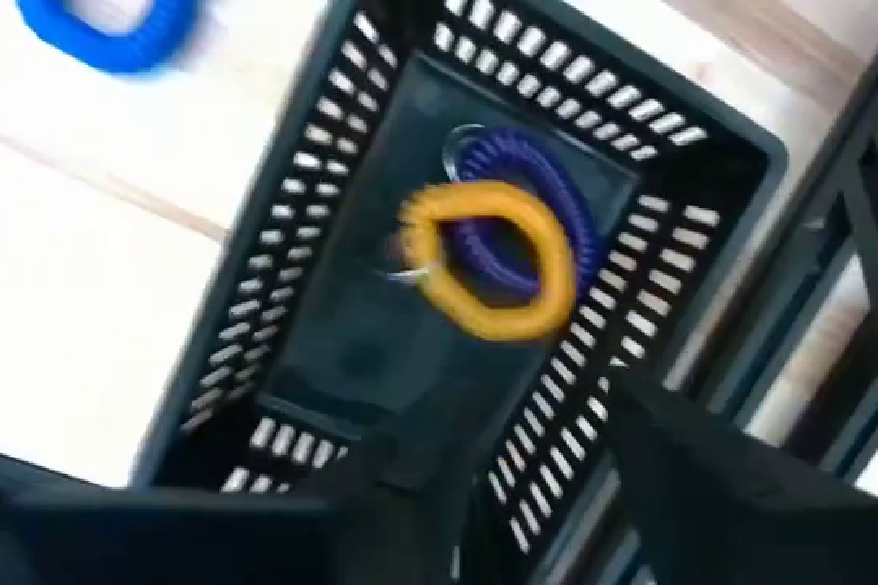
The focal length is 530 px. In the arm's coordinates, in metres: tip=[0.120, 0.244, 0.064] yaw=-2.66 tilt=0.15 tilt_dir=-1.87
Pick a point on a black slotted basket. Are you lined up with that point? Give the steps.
Black slotted basket: at (460, 277)
Where the gripper would land: (501, 300)
Offset right in the picture ≈ -0.013 m
Offset up in the picture ≈ 0.007 m
Picture right, in the arm's axes = (cos(yaw), sin(yaw)) = (cos(-2.66), sin(-2.66)) = (-0.886, -0.463)
Picture up, in the arm's axes = (-sin(yaw), cos(yaw)) = (0.463, -0.886)
Move = offset right * picture right + offset up * picture up = -0.013 * (-0.886, -0.463) + 0.007 * (0.463, -0.886) = (0.015, 0.000) m
Goal = tip + move = (0.120, 0.244) + (0.015, 0.000) = (0.135, 0.244) m
Distance to move = sqrt(0.015^2 + 0.000^2) = 0.015 m
Lined up (within 0.02 m)? 0.015 < 0.02, so yes
